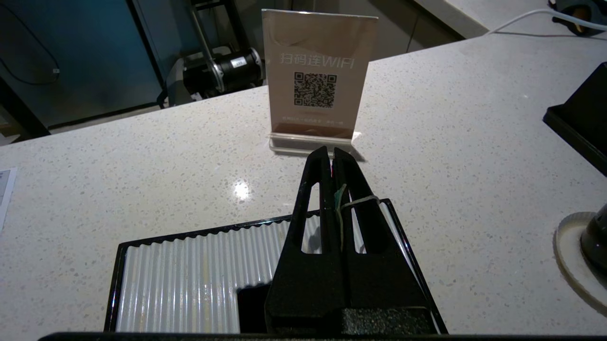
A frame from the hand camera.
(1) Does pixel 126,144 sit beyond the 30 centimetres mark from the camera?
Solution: Yes
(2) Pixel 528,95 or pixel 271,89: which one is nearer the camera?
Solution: Pixel 271,89
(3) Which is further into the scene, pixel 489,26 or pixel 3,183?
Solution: Pixel 489,26
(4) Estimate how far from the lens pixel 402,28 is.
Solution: About 81.8 centimetres
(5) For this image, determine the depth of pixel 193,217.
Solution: About 32.0 centimetres
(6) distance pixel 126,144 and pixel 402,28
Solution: About 74.0 centimetres
